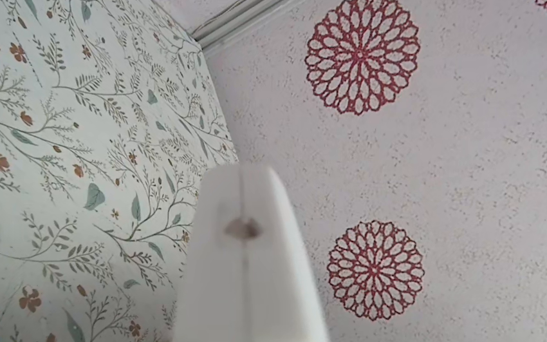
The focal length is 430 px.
What's the camera's distance to the point at (340, 230)? Roughly is fine.

Approximately 816 mm.

Which of the two, the point at (38, 247) or the point at (531, 308), is further from the camera?

The point at (531, 308).

Depth reading at the point at (24, 235)? Roughly is fine.

Approximately 292 mm.

